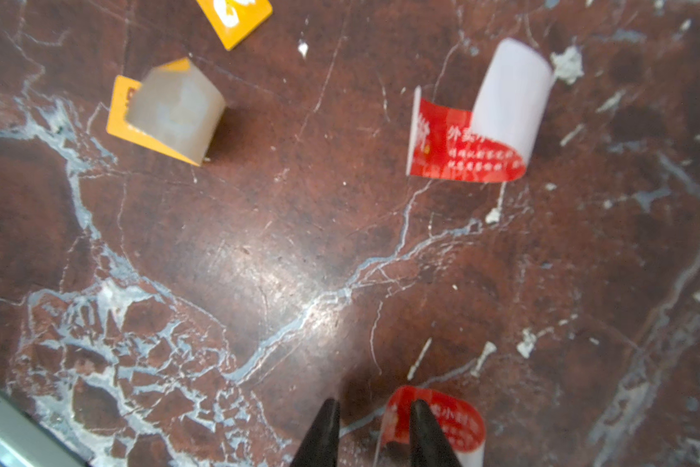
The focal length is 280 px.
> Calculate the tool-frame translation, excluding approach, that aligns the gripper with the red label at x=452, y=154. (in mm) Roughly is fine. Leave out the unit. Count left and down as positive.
-25, -73
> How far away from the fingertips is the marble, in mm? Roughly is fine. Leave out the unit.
76
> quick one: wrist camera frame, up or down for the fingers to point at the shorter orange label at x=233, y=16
up
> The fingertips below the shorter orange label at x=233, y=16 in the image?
yes
